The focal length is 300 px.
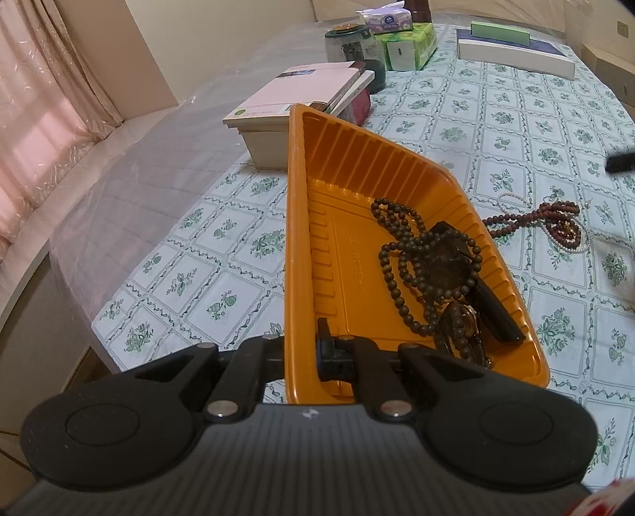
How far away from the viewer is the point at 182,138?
733 millimetres

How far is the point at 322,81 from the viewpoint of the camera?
1.444 ft

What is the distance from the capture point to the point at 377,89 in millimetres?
584

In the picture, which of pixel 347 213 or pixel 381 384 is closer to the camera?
pixel 381 384

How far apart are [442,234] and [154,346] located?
347 mm

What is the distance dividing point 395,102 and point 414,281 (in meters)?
0.449

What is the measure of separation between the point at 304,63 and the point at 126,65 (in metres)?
0.881

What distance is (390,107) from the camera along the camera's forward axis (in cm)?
52.6

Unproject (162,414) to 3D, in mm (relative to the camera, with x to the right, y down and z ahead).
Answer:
(-33, 36, 53)

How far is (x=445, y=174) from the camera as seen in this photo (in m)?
0.316

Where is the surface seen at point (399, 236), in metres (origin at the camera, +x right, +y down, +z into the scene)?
(0.091, -0.016, 0.295)

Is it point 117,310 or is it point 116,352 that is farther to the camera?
point 117,310

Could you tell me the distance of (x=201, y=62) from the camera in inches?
41.17

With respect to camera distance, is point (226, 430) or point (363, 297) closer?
point (226, 430)

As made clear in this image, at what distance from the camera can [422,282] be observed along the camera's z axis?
0.250 m

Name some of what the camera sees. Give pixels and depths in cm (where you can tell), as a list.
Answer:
- dark bead necklace (401, 278)
- flat white box (516, 55): 51.5 cm
- orange tray (337, 166): 29.9 cm
- reddish-brown bead string (532, 218)
- thin pearl strand (512, 198)
- black stick (497, 313): 20.3 cm

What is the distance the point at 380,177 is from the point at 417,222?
0.219 ft

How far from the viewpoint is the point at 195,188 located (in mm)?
526
